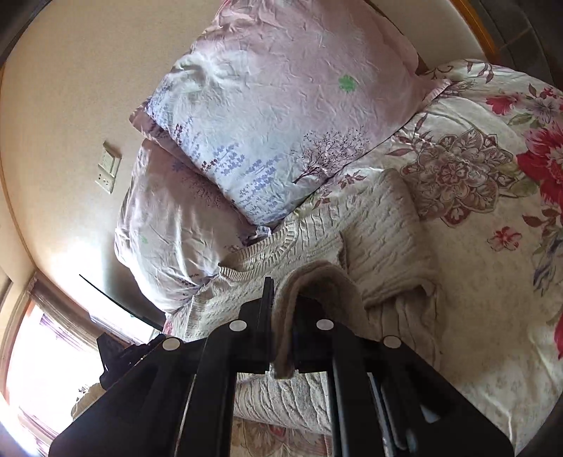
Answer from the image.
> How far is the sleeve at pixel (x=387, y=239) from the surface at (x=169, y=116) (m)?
I'd say 0.436 m.
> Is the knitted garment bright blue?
No, it's beige.
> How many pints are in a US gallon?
There are 8 US pints in a US gallon.
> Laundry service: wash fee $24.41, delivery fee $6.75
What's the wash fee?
The wash fee is $24.41.
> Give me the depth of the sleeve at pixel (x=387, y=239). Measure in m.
I'd say 0.177 m.
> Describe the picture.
A black gripper pinches part of a beige knitted garment lying on a bed with floral bedding and patterned pillows, with a bright window at the lower left.
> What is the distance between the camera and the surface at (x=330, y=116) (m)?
Roughly 0.266 m from the viewpoint.
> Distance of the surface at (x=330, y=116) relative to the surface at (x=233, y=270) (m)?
Just about 0.354 m.
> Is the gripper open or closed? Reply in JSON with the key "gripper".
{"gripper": "closed"}
